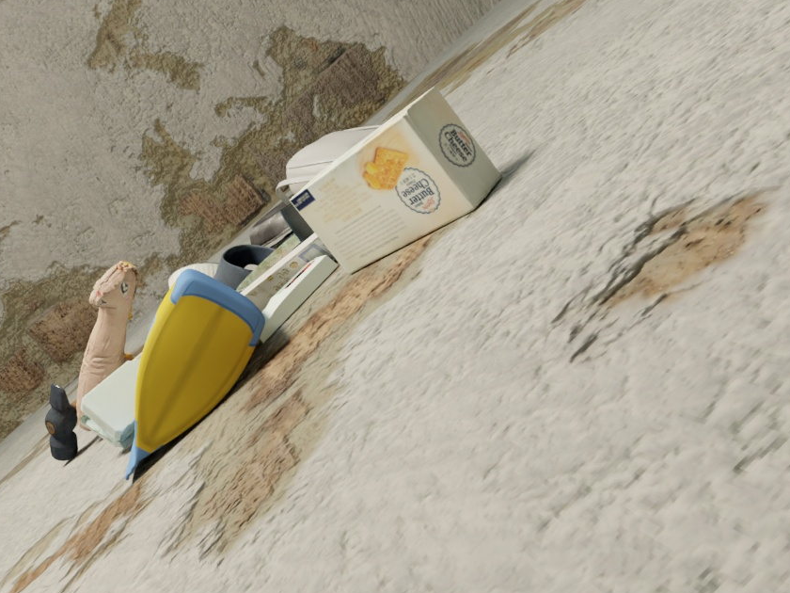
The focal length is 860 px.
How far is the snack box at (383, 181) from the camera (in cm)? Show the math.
Edge pixels: (324, 244), (471, 134)
Real span ~ 17.8 cm
Apparent span = sqrt((471 - 324)**2 + (244 - 134)**2) = 184 px
Depth = focal length * real span / apparent span = 860 * 17.8 / 184 = 83.2 cm
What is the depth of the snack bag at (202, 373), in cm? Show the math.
Edge pixels: (226, 285), (129, 479)
Real span ~ 22.8 cm
Apparent span = sqrt((226 - 129)**2 + (479 - 285)**2) = 217 px
Depth = focal length * real span / apparent span = 860 * 22.8 / 217 = 90.4 cm
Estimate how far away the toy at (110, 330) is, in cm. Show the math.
Edge pixels: (102, 276), (81, 420)
Real span ~ 20.7 cm
Apparent span = sqrt((102 - 81)**2 + (420 - 276)**2) = 146 px
Depth = focal length * real span / apparent span = 860 * 20.7 / 146 = 121.9 cm
